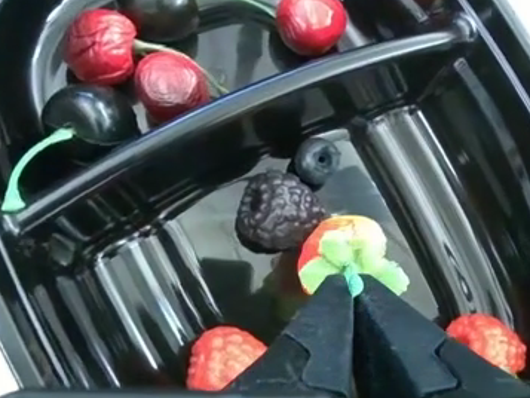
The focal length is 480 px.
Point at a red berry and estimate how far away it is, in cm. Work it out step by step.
Position in the image: (309, 12)
Edge pixels: (276, 21), (346, 21)
Size in the image = 346 - 276 = 70 px
Real size ≈ 2.4 cm
Distance = focal length * real size / size in the image = 480 * 2.4 / 70 = 16.5 cm
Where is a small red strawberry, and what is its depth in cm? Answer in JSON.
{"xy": [474, 330], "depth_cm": 15.9}
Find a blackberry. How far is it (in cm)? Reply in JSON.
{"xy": [279, 216], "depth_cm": 15.0}
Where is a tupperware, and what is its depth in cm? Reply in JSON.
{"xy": [109, 271], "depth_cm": 14.8}
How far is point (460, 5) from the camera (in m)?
0.15
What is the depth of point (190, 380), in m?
0.14
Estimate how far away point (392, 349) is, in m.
0.07
